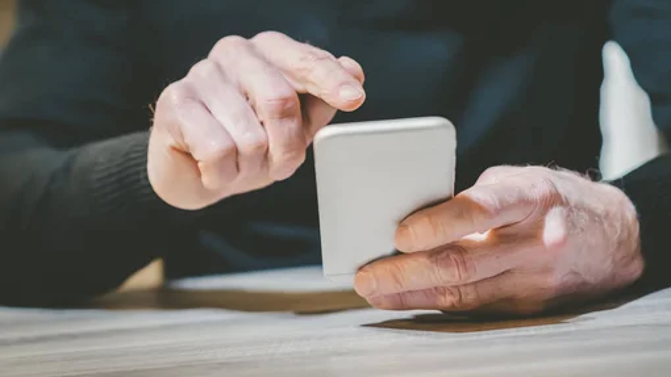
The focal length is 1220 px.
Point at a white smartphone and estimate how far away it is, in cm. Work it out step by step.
Pixel: (376, 184)
Endpoints: (324, 275), (432, 117)
Apparent span = √((432 − 324)² + (275 − 117)²) = 191 px
Real span ≈ 9.8 cm
Depth = focal length × real span / apparent span = 1220 × 9.8 / 191 = 62.6 cm
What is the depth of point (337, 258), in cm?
65.1
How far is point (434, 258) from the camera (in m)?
0.649
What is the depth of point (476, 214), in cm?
62.7
